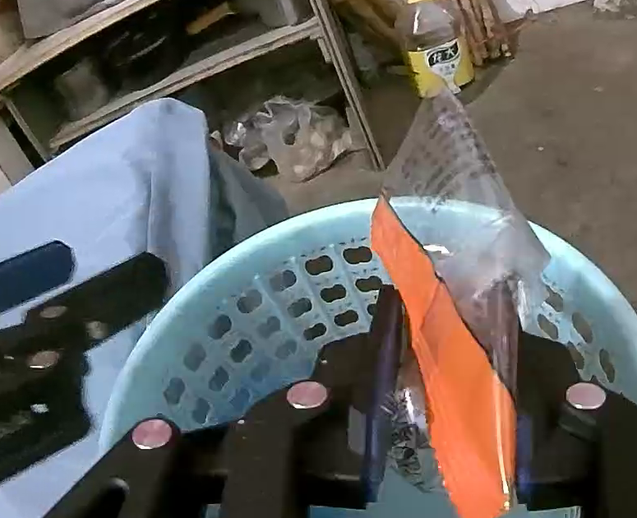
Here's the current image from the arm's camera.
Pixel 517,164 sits 97.1 cm from the camera.
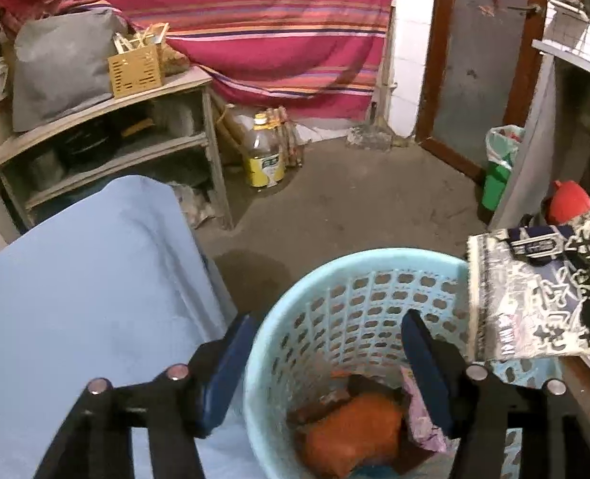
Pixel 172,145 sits 82.3 cm from the camera.
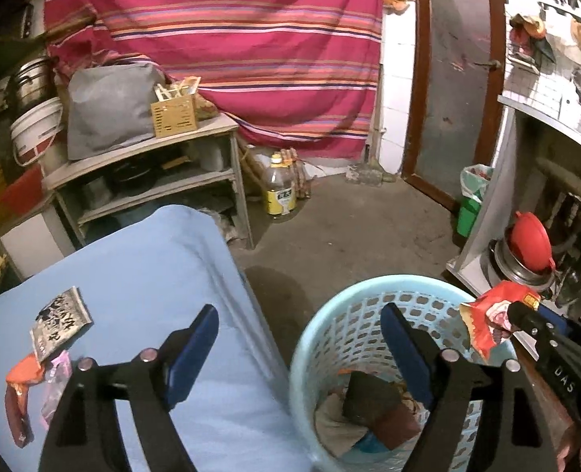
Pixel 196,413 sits 16.7 cm from the camera.
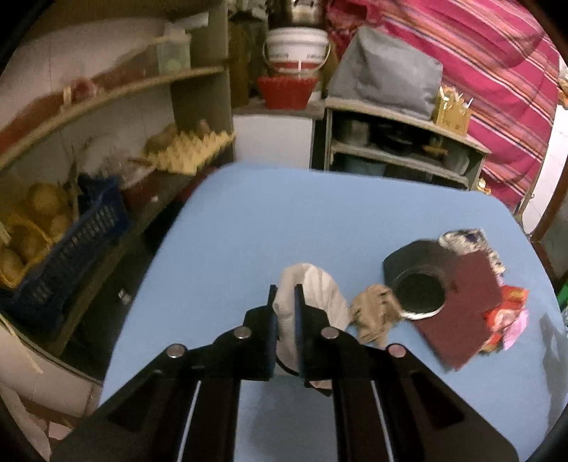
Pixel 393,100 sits 69.8 cm from the camera.
